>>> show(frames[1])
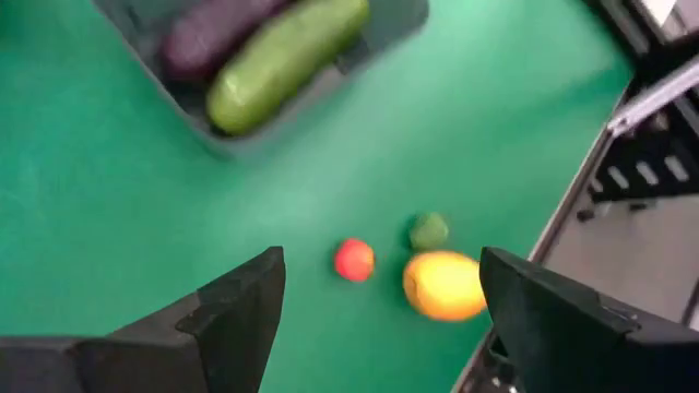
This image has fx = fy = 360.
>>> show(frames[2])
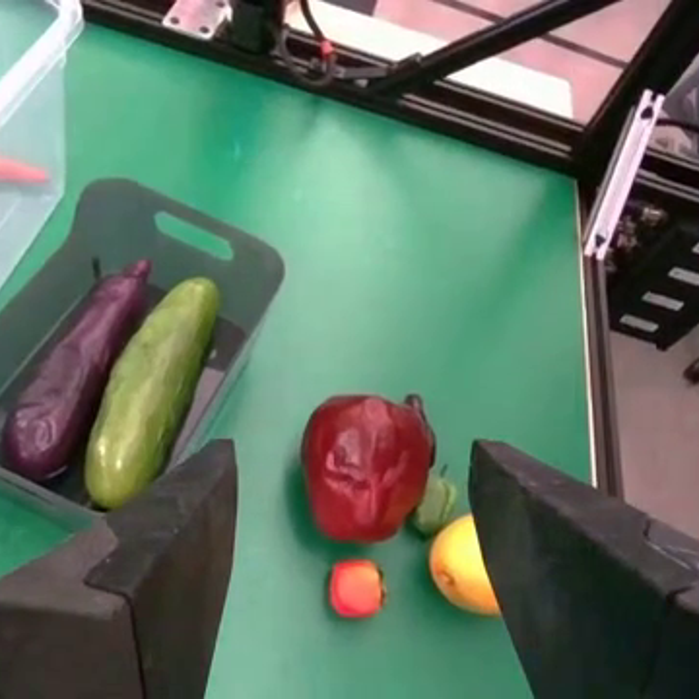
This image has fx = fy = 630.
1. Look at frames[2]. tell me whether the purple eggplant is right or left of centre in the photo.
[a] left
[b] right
[a] left
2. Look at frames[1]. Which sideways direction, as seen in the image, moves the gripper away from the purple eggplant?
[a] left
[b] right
[b] right
